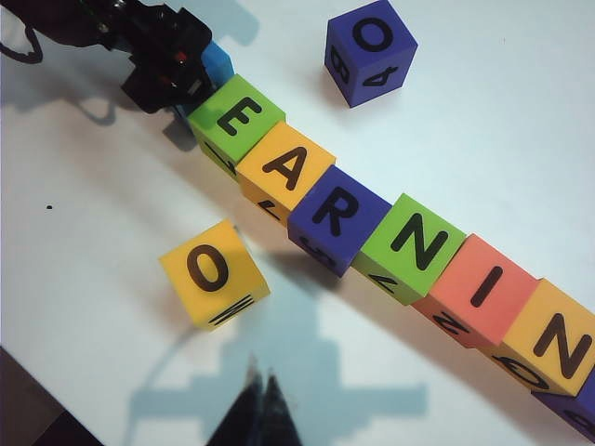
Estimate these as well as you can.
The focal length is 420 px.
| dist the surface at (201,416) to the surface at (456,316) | 17.7 cm. |
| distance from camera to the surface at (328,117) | 34.8 cm. |
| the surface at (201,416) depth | 28.1 cm. |
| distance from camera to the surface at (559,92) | 36.0 cm. |
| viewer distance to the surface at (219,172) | 33.2 cm. |
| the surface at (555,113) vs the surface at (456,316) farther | The surface at (555,113). |
